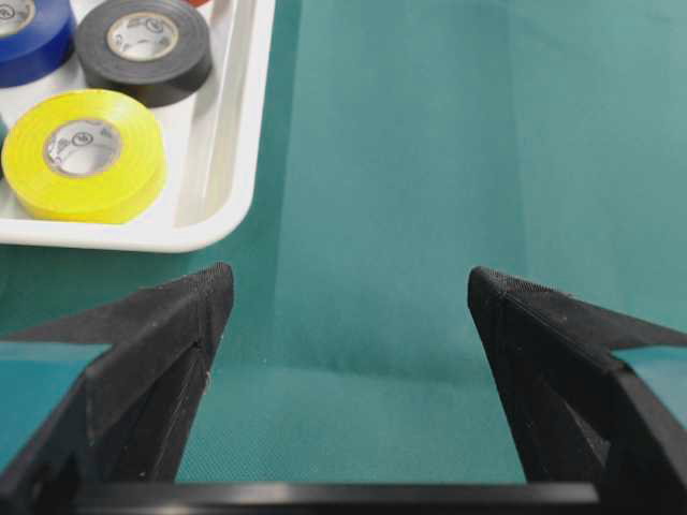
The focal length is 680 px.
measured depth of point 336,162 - 361 millimetres
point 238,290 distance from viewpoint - 317 millimetres
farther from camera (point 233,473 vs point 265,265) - point 265,265
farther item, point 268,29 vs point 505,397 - point 268,29
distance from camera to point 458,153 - 370 millimetres
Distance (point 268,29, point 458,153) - 119 millimetres
